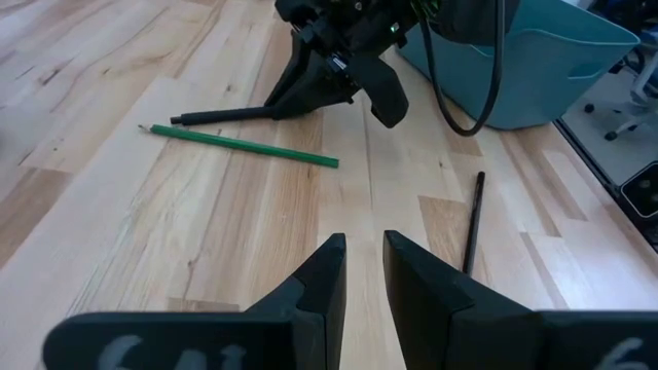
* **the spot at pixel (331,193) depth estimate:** 0.279 metres
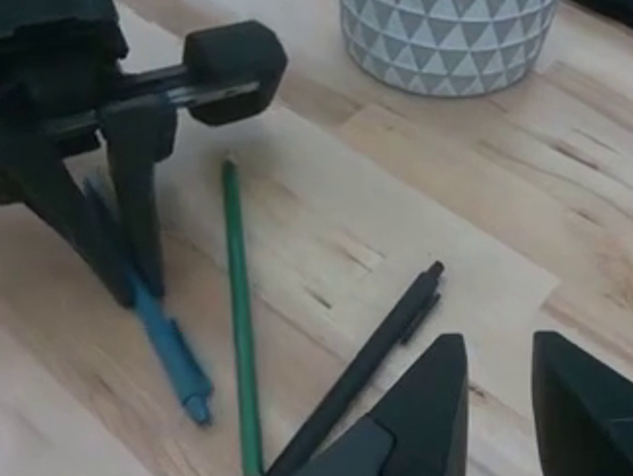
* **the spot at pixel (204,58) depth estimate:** 0.293 metres
